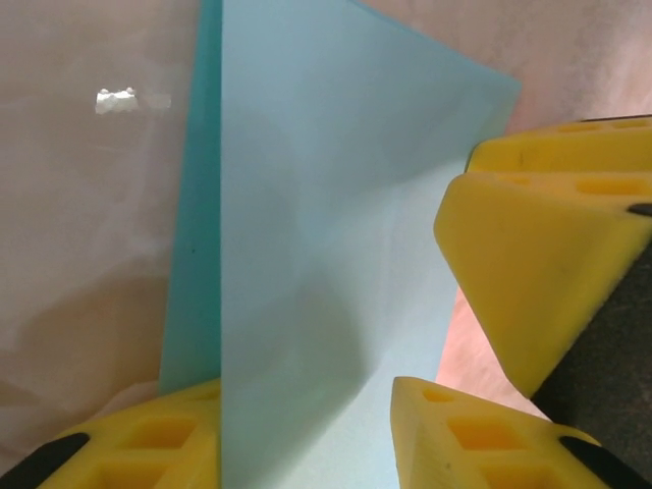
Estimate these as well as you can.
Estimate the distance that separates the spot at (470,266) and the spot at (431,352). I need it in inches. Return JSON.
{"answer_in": 2.6}
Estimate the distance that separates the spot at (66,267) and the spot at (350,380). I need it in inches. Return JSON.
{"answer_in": 3.2}
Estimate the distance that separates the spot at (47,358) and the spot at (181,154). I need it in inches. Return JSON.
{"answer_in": 1.6}
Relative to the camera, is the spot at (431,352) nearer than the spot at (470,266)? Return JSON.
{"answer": false}
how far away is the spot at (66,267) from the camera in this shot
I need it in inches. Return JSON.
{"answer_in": 2.5}
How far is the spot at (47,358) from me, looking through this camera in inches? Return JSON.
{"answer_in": 2.6}
